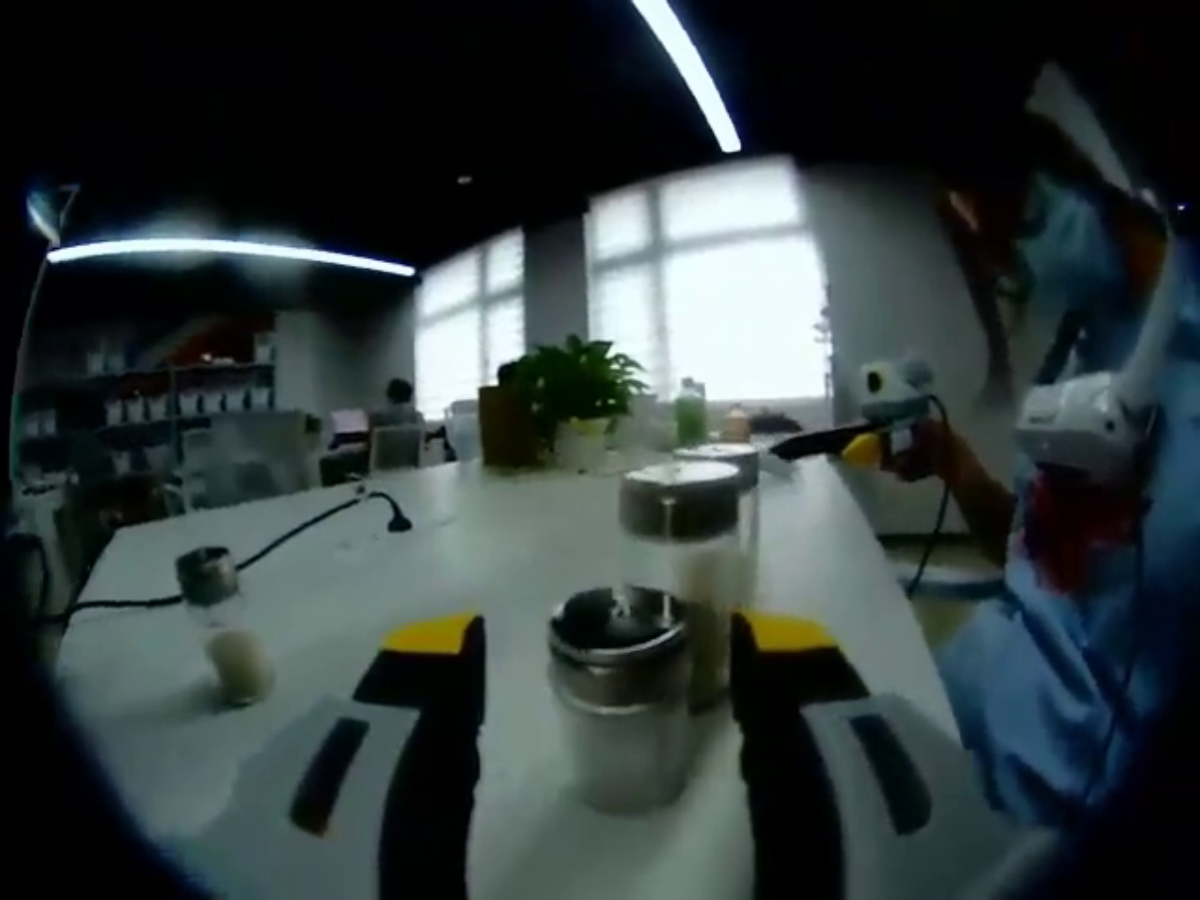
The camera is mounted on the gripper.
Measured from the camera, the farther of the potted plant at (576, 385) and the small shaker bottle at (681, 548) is the potted plant.
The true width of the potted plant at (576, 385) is 33.6 centimetres.
